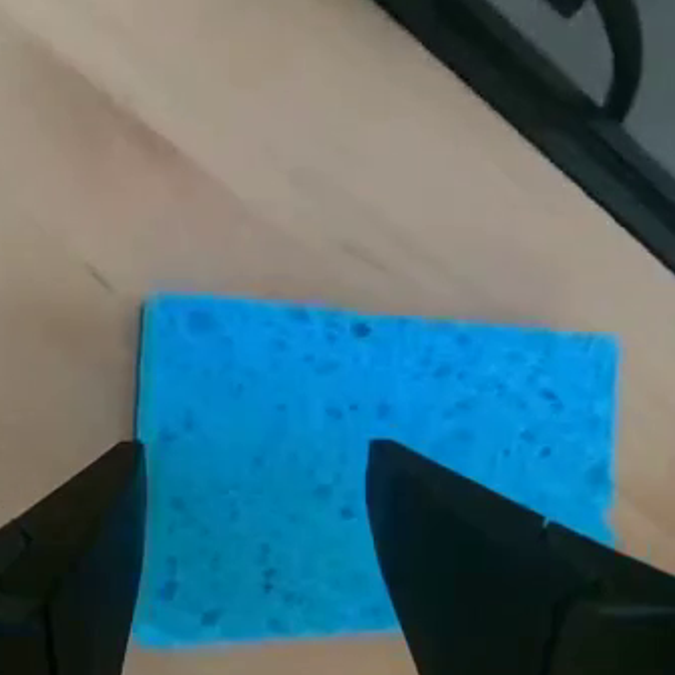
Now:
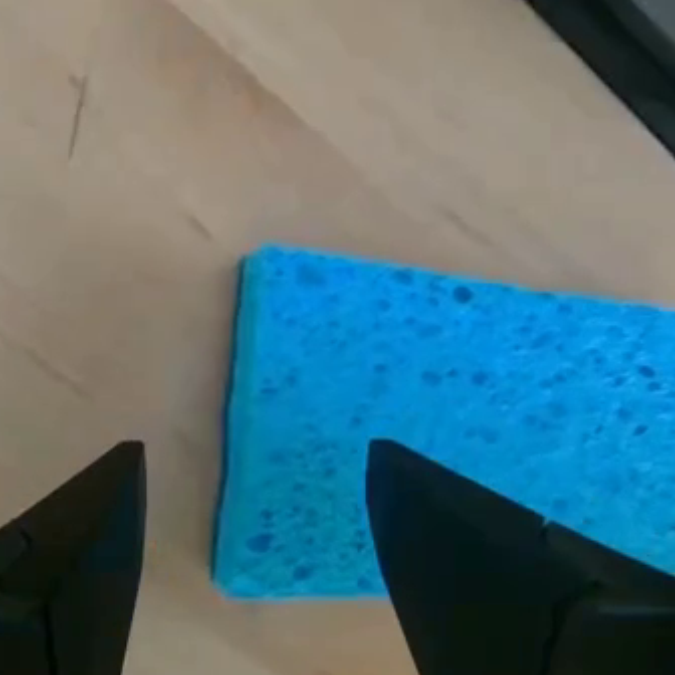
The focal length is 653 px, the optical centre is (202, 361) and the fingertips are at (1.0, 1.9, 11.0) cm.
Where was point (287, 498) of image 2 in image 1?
[192, 543]
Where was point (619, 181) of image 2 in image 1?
[519, 207]
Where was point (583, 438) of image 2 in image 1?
[491, 463]
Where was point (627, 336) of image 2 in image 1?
[527, 361]
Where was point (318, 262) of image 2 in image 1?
[212, 306]
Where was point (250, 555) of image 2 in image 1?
[156, 604]
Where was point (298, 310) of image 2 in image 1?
[193, 355]
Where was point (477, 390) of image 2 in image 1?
[380, 423]
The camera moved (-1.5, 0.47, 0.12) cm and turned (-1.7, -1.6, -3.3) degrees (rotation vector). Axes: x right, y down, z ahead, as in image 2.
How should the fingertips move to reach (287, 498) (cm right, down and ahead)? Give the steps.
Match in image 1: (192, 543)
Lens distortion: small
With the camera's turn undone = (192, 543) rotated by (1.7, 1.6, 3.3) degrees = (200, 522)
Parallax in x = 200 - 287 = -87 px
Pixels from centre = 200 - 202 = -2 px
Depth = (focal length * move right - pixels from centre * move ahead) / parallax = (653 * (-1.5) - (-2) * 0.12) / (-87) = (-979.5 - (-0.24)) / (-87) = -979.26 / (-87) = 11.3 cm
Right of the camera = (x - centre x) * depth / focal length = (287 - 202) * 11.3 / 653 = 1.5 cm
Down from the camera = (y - centre y) * depth / focal length = (498 - 361) * 11.3 / 653 = 2.4 cm
Offset = (right, down, depth) - fingertips = (1.5, 2.4, 11.3) - (1.0, 1.9, 11.0) = (0.5, 0.5, 0.3) cm
Between the fingers? yes
